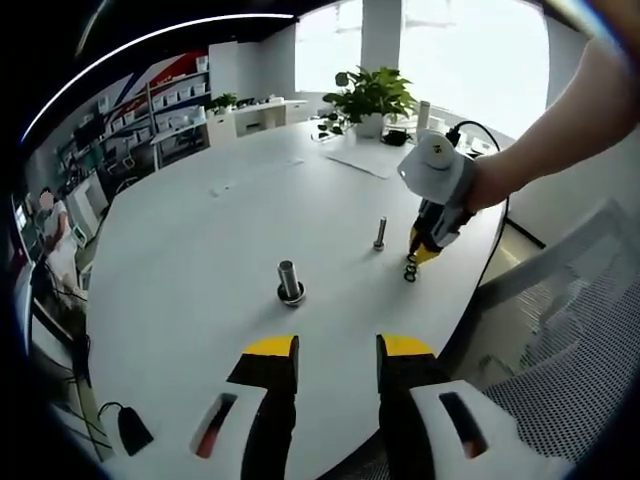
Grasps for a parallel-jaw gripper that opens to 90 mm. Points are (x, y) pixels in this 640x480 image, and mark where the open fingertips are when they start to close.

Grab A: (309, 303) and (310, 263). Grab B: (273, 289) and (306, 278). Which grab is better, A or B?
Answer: B

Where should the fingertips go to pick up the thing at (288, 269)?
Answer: [[274, 286], [305, 279]]

